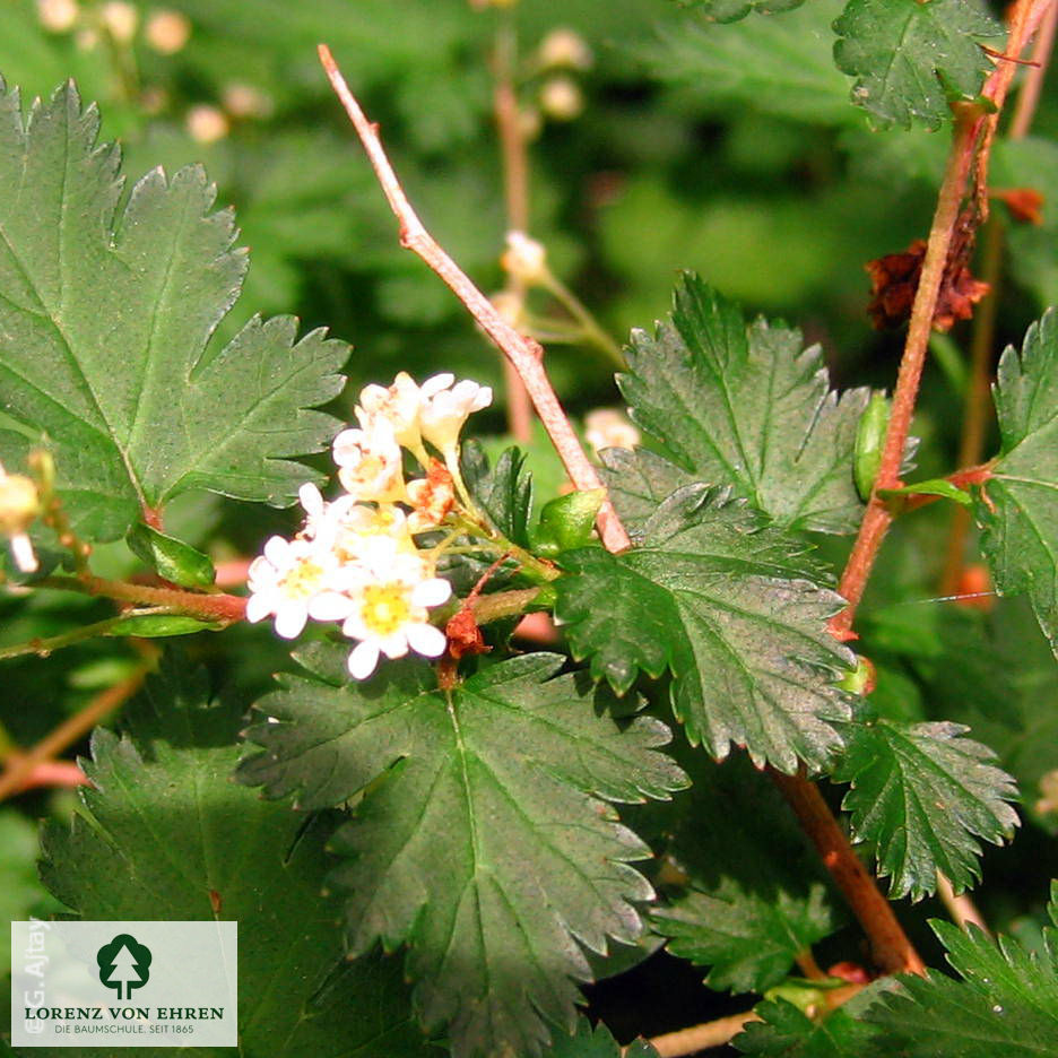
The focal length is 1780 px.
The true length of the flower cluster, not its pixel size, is 0.018 m.
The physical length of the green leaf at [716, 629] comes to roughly 0.018 m.
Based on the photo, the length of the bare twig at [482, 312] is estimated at 0.037 m.
